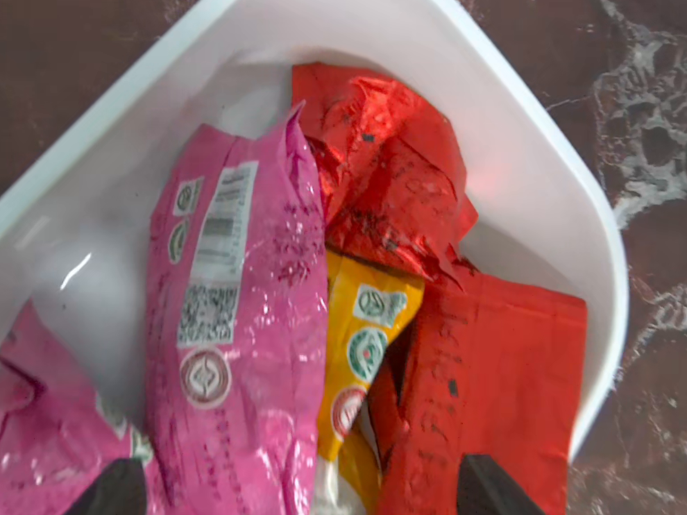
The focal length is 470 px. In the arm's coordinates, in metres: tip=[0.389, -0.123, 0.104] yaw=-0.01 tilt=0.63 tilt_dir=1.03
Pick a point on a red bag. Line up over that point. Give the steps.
Red bag: pixel (400, 214)
Where the gripper would land: (257, 418)
Gap right in the picture ≈ 0.047 m
Gap up in the picture ≈ 0.053 m
Picture right, in the arm's axes = (cos(yaw), sin(yaw)) = (cos(-0.01), sin(-0.01)) = (1.000, -0.010)
Picture up, in the arm's axes = (-sin(yaw), cos(yaw)) = (0.010, 1.000)
Move = gap right · picture right + gap up · picture up = 0.047 · (1.000, -0.010) + 0.053 · (0.010, 1.000) = (0.048, 0.053) m
New position = tip + move = (0.389, -0.123) + (0.048, 0.053) = (0.437, -0.070) m
Length of the move = √(0.048² + 0.053²) = 0.072 m
Lined up to begin with (within 0.02 m)? 0.072 ≥ 0.02, so no
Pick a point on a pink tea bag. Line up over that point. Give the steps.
Pink tea bag: pixel (239, 304)
Where the gripper would land: (257, 418)
Gap right in the picture ≈ -0.005 m
Gap up in the picture ≈ 0.029 m
Picture right, in the arm's axes = (cos(yaw), sin(yaw)) = (cos(-0.01), sin(-0.01)) = (1.000, -0.010)
Picture up, in the arm's axes = (-sin(yaw), cos(yaw)) = (0.010, 1.000)
Move = gap right · picture right + gap up · picture up = -0.005 · (1.000, -0.010) + 0.029 · (0.010, 1.000) = (-0.005, 0.029) m
New position = tip + move = (0.389, -0.123) + (-0.005, 0.029) = (0.384, -0.094) m
Length of the move = √((-0.005)² + 0.029²) = 0.029 m
Lined up to begin with (within 0.02 m)? 0.029 ≥ 0.02, so no
